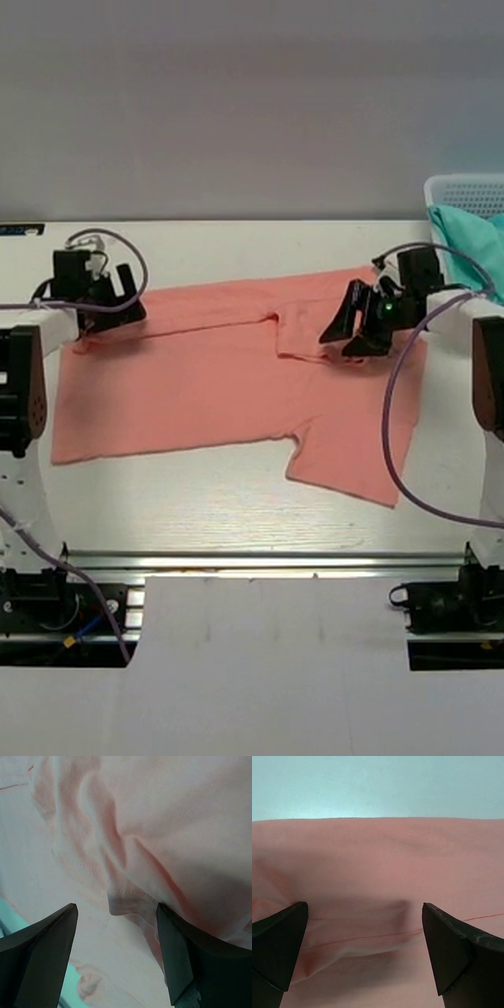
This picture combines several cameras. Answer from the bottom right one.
the depth at the pink cloth near (375, 861), in mm? Number only.
=> 157
Can you tell how far pixel (368, 856) is from the camera, in mm? Number only.
=> 155
How far off is pixel (328, 813) from whoever took this picture, in mm? Number only.
=> 149
Compute the depth of pixel (298, 923) in camera coordinates. Measure in mm. Number only.
=> 133
From this vantage point, how far off is pixel (368, 847), in mm? Number only.
=> 156
What is the depth value of pixel (481, 961), in mm? Number only.
=> 69
Check if pixel (351, 895) is closer to camera than pixel (434, 877). Yes or no?
=> Yes.
